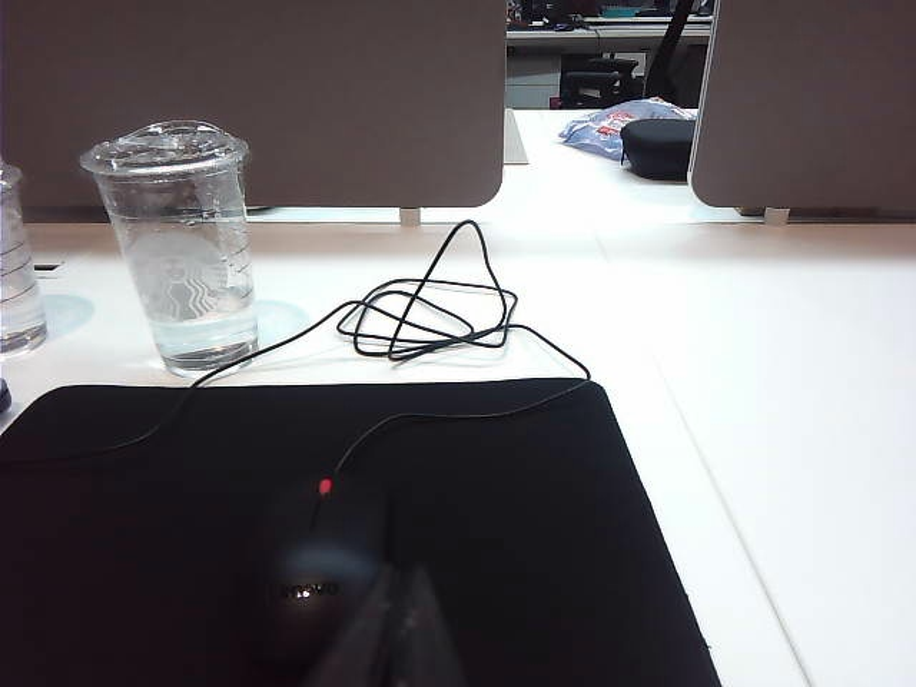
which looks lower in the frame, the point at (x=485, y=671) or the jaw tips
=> the point at (x=485, y=671)
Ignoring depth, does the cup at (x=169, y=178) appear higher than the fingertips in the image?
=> yes
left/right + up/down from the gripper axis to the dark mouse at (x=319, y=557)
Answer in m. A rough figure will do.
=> left by 0.05 m / down by 0.13 m
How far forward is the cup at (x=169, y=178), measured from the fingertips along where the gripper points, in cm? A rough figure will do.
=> 30 cm
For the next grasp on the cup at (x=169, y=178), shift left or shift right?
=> left
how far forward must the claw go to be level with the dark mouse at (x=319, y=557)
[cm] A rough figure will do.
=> 11 cm
